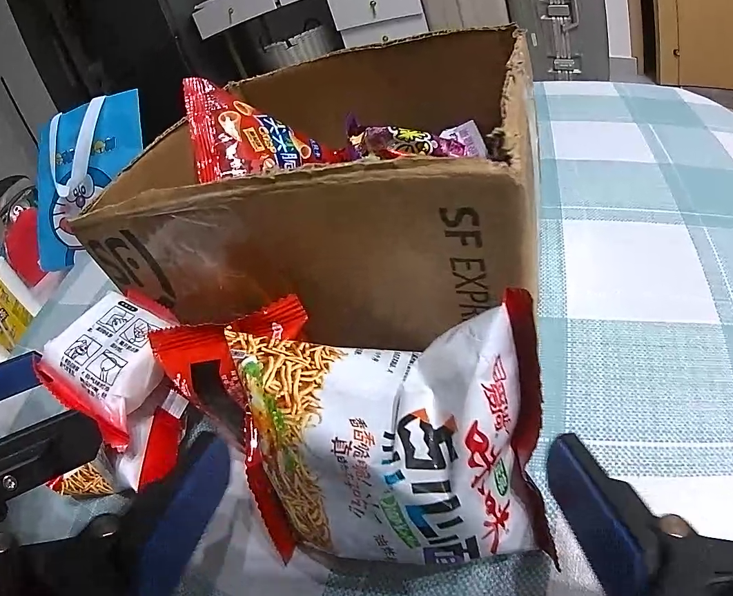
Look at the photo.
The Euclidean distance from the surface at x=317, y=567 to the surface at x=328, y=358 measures 3.5 in.
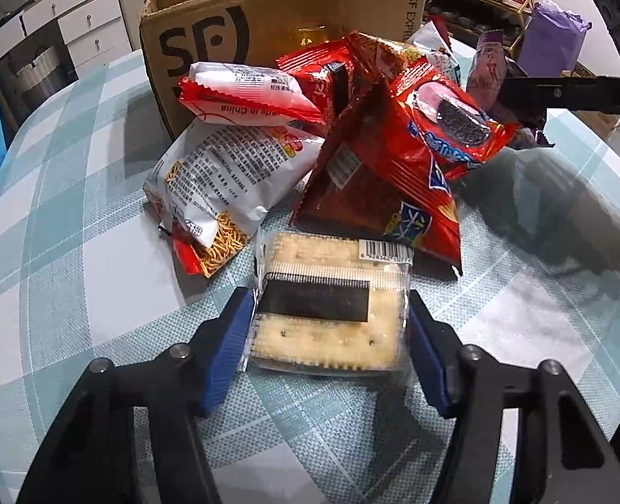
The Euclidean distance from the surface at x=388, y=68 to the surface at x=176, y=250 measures 7.9 in.
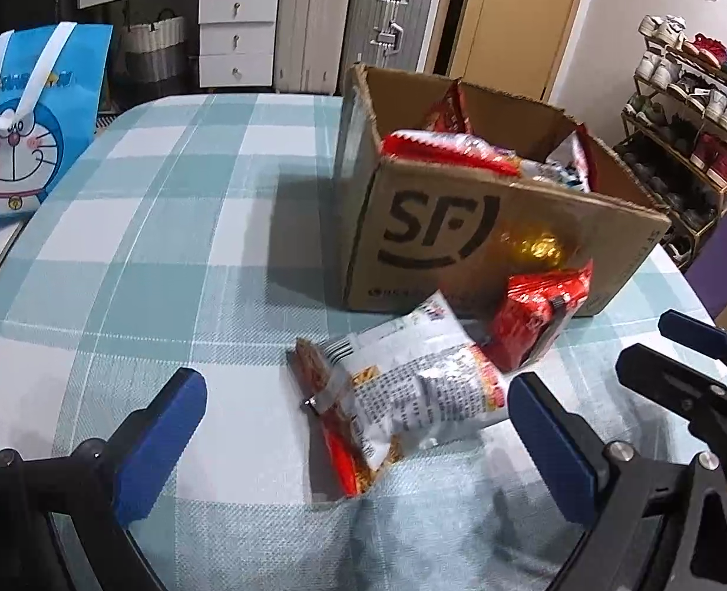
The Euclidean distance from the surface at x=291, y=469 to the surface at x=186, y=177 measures 13.3 in.
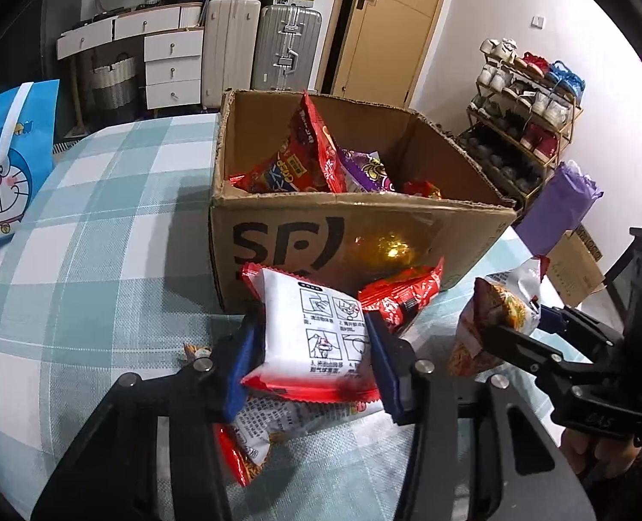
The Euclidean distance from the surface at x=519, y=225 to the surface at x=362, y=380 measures 81.8 in.
